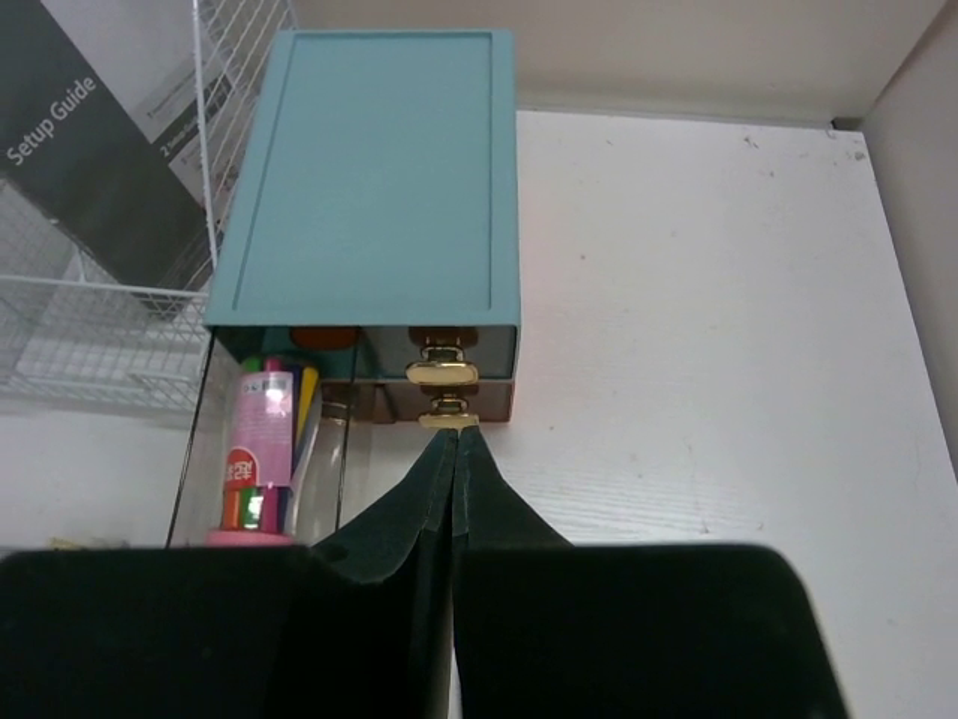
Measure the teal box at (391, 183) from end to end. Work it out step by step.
True size ≈ 16.3 cm
Opposite edges: (245, 158), (516, 206)
Apparent size = √((516 - 245)² + (206 - 158)²) = 275 px
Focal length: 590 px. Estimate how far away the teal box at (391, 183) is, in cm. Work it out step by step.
Distance from the camera = focal length × true size / apparent size = 590 × 16.3 / 275 = 35.0 cm
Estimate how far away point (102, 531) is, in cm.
39.8
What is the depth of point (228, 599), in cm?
3.2
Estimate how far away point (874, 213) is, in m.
0.514
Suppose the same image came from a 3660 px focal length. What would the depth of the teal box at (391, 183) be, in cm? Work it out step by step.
Distance from the camera = focal length × true size / apparent size = 3660 × 16.3 / 275 = 216.9 cm
